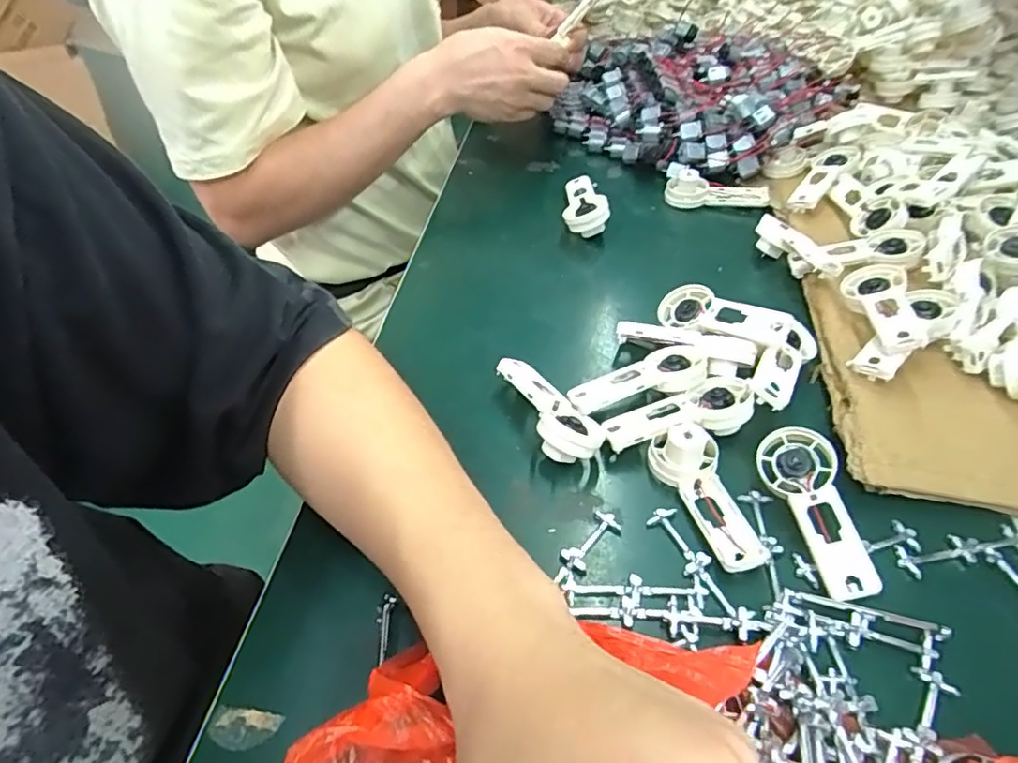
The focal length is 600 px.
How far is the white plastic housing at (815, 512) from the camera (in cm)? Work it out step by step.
Edge pixels: (782, 427), (845, 602)
Real size ≈ 9.9 cm
Apparent size = √((845 − 782)² + (602 − 427)²) = 186 px
Depth = focal length × real size / apparent size = 600 × 9.9 / 186 = 31.9 cm
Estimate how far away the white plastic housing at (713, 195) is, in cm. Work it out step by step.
Edge pixels: (664, 188), (768, 188)
Real size ≈ 9.9 cm
Apparent size = 768 − 664 = 104 px
Depth = focal length × real size / apparent size = 600 × 9.9 / 104 = 57.1 cm
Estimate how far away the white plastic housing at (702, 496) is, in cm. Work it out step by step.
Edge pixels: (665, 430), (764, 564)
Real size ≈ 9.3 cm
Apparent size = √((764 − 665)² + (564 − 430)²) = 167 px
Depth = focal length × real size / apparent size = 600 × 9.3 / 167 = 33.4 cm
